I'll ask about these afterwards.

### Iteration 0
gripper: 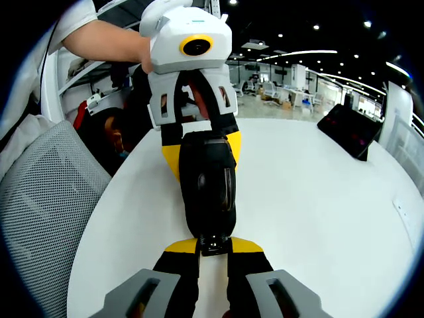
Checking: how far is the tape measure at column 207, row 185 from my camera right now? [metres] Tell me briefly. 0.106 m or so.
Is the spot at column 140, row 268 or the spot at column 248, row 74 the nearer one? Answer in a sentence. I'd say the spot at column 140, row 268.
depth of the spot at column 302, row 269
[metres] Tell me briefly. Looks like 0.089 m.
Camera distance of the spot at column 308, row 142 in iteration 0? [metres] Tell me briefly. 0.296 m from the camera.

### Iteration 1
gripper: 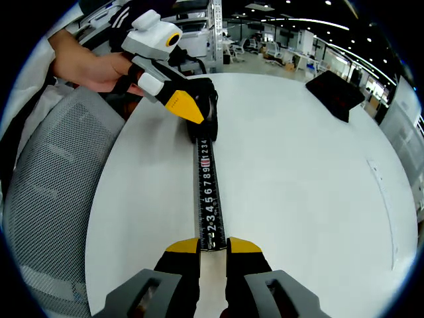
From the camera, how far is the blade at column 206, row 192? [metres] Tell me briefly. Depth: 0.144 m.
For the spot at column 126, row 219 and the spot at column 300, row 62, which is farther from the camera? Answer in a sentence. The farther one is the spot at column 300, row 62.
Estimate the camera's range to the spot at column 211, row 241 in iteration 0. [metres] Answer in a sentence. The spot at column 211, row 241 in iteration 0 sits about 0.114 m away.
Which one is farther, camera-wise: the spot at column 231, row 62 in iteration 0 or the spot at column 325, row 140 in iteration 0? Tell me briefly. Probably the spot at column 231, row 62 in iteration 0.
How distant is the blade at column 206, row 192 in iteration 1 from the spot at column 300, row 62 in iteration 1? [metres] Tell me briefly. About 4.703 m apart.
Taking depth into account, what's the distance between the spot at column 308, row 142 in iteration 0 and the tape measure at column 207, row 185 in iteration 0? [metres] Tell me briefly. Somewhere around 0.321 m.
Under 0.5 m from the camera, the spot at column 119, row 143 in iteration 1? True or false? true
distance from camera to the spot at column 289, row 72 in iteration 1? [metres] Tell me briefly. About 2.591 m from the camera.
